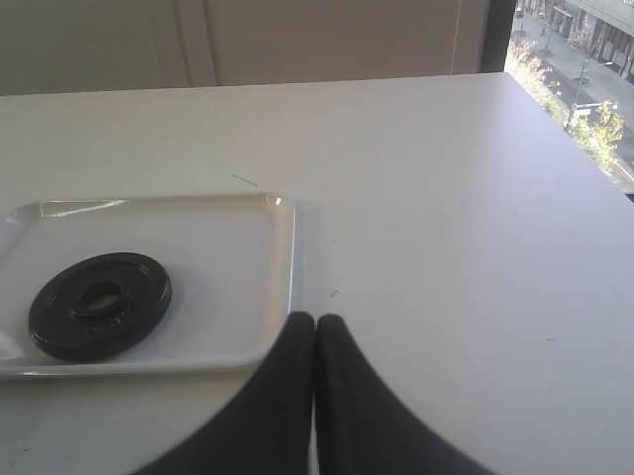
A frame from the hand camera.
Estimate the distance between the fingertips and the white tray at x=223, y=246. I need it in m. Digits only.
0.31

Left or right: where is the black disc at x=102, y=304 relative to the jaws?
left

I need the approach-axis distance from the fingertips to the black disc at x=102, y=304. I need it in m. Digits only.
0.21

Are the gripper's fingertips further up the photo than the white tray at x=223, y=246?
no

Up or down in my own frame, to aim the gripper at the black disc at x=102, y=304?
down

